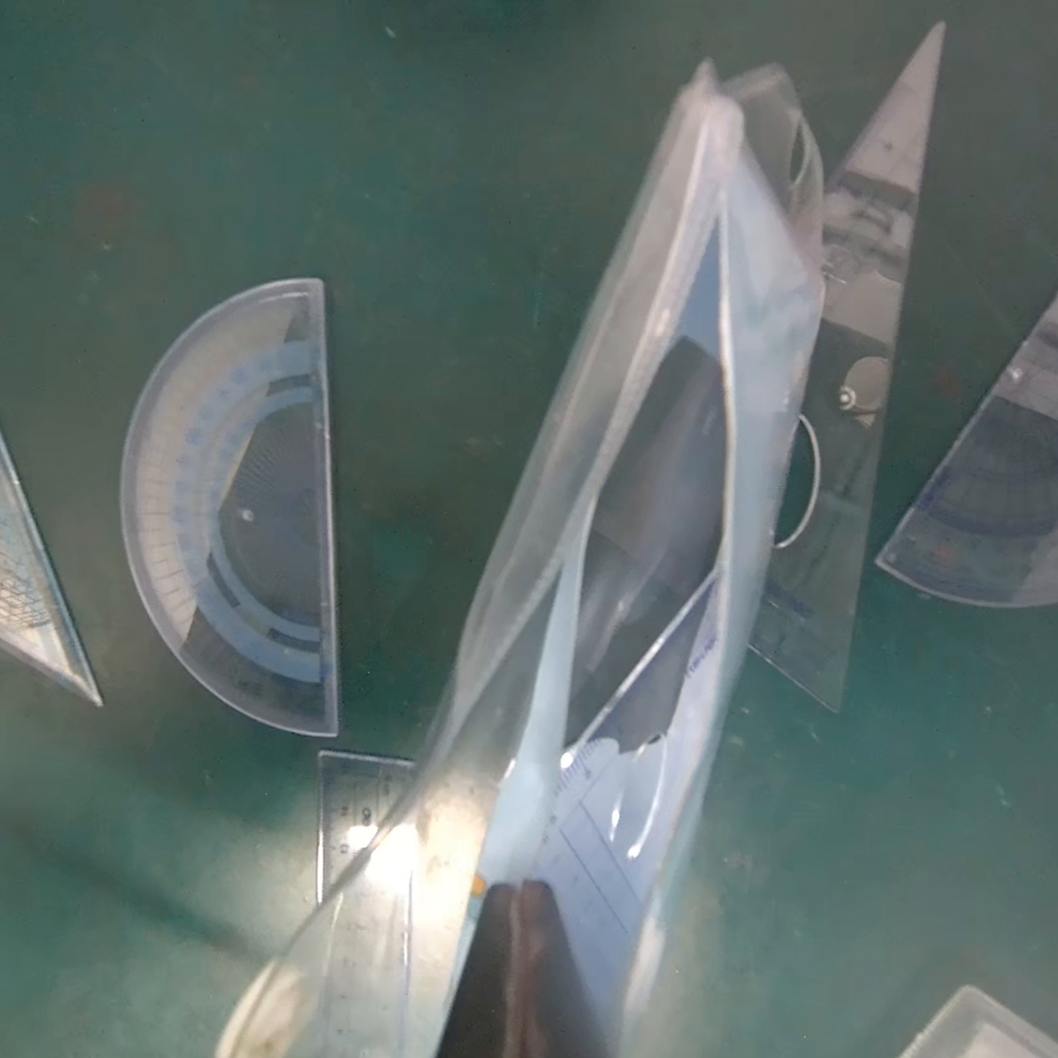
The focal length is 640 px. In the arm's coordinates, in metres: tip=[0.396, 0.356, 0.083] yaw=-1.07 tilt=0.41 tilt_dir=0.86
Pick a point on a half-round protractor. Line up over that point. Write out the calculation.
Half-round protractor: at (224, 478)
Where the gripper would land: (553, 755)
Offset right in the picture ≈ -0.085 m
Offset up in the picture ≈ 0.064 m
Picture right, in the arm's axes = (cos(yaw), sin(yaw)) = (cos(-1.07), sin(-1.07)) = (0.480, -0.877)
Picture up, in the arm's axes = (-sin(yaw), cos(yaw)) = (0.877, 0.480)
Move = offset right * picture right + offset up * picture up = -0.085 * (0.480, -0.877) + 0.064 * (0.877, 0.480) = (0.015, 0.105) m
New position = tip + move = (0.396, 0.356) + (0.015, 0.105) = (0.411, 0.461) m
Length of the move = sqrt(0.015^2 + 0.105^2) = 0.106 m
Lined up before the move (within 0.02 m)? 0.106 >= 0.02, so no
